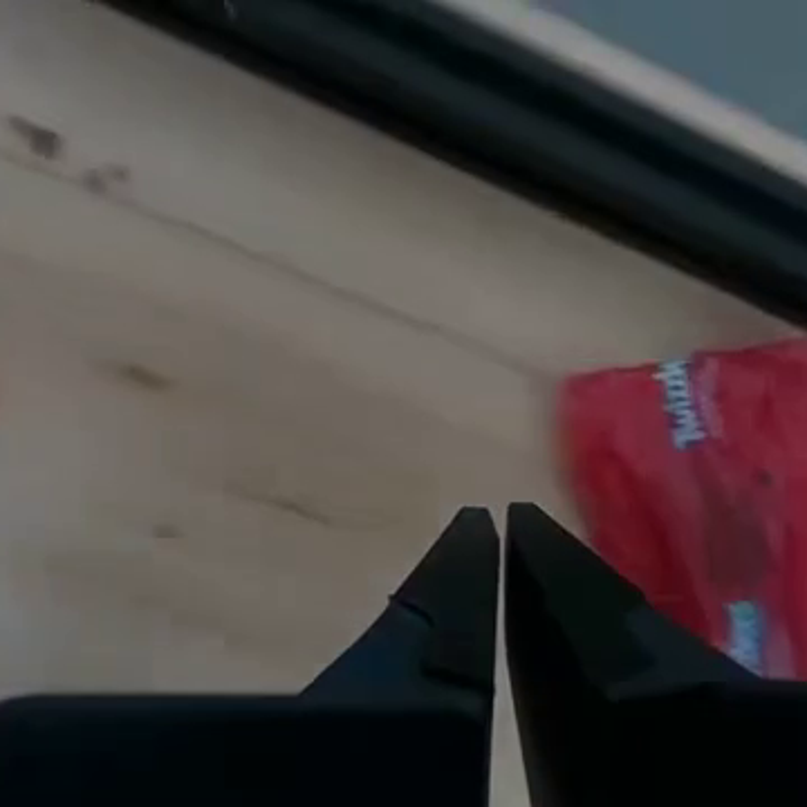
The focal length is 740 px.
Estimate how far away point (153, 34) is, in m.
0.14
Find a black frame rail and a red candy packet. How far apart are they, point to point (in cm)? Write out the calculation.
Black frame rail: pixel (400, 63), depth ~ 13.9 cm
Red candy packet: pixel (700, 451), depth ~ 15.0 cm
Difference across the image ~ 9.7 cm
Depth difference = 15.0 - 13.9 = 1.1 cm
Distance = sqrt(difference across the image**2 + depth difference**2) = sqrt(9.7**2 + 1.1**2) = 9.8 cm
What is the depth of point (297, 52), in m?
0.14
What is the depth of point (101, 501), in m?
0.14
